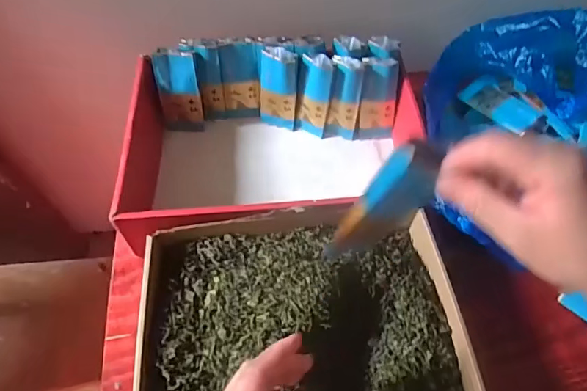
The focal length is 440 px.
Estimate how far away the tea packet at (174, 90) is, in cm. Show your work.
Edge pixels: (170, 49), (185, 130)
Physical size ≈ 12.2 cm
Apparent size = √((185 − 170)² + (130 − 49)²) = 82 px
Depth = focal length × physical size ÷ apparent size = 440 × 12.2 ÷ 82 = 65.5 cm
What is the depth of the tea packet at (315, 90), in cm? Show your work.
Edge pixels: (320, 53), (314, 135)
Physical size ≈ 12.6 cm
Apparent size = √((320 − 314)² + (135 − 53)²) = 82 px
Depth = focal length × physical size ÷ apparent size = 440 × 12.6 ÷ 82 = 67.6 cm
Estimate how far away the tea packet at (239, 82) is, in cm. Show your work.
Edge pixels: (236, 40), (244, 117)
Physical size ≈ 12.0 cm
Apparent size = √((244 − 236)² + (117 − 40)²) = 77 px
Depth = focal length × physical size ÷ apparent size = 440 × 12.0 ÷ 77 = 68.6 cm
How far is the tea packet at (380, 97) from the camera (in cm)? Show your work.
Edge pixels: (382, 58), (374, 138)
Physical size ≈ 12.6 cm
Apparent size = √((382 − 374)² + (138 − 58)²) = 80 px
Depth = focal length × physical size ÷ apparent size = 440 × 12.6 ÷ 80 = 69.3 cm
